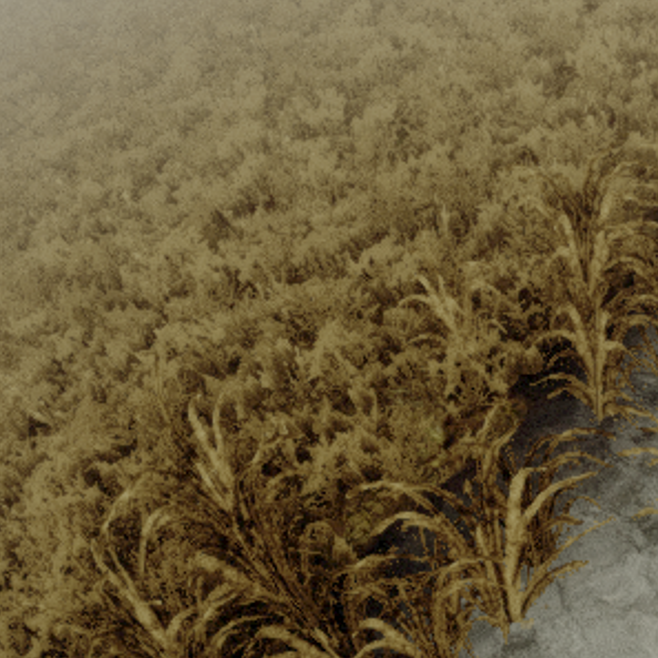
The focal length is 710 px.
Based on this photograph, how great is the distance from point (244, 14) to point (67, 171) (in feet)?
15.4

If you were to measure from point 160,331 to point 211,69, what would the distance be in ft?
22.7

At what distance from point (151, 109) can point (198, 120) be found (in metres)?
0.74

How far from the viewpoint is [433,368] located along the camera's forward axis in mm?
5250

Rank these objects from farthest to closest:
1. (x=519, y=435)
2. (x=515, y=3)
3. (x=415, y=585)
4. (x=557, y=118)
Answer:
1. (x=515, y=3)
2. (x=557, y=118)
3. (x=519, y=435)
4. (x=415, y=585)

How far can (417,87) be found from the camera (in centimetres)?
840

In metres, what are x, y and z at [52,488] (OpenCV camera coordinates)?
(-2.29, 1.27, 5.94)

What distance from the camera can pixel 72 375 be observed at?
7.30 meters

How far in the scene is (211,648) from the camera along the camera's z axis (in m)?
3.72

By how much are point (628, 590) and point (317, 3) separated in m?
10.3

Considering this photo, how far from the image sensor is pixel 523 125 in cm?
763

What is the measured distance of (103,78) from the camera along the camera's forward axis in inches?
495

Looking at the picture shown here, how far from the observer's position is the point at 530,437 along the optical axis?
5.31m

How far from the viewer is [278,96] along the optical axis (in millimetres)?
9781

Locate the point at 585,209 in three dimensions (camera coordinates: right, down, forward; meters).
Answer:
(1.65, -0.80, 4.58)

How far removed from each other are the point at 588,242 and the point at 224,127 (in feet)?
19.6

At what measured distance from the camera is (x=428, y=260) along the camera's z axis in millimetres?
4986

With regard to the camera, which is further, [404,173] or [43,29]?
[43,29]

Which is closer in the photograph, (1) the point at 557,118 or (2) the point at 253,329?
(2) the point at 253,329

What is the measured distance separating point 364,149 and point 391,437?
3.25 metres

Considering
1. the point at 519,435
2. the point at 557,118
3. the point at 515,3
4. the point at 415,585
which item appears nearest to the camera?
the point at 415,585

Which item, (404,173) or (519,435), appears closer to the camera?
(519,435)

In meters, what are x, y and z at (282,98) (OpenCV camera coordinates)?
(-0.69, -3.38, 9.95)
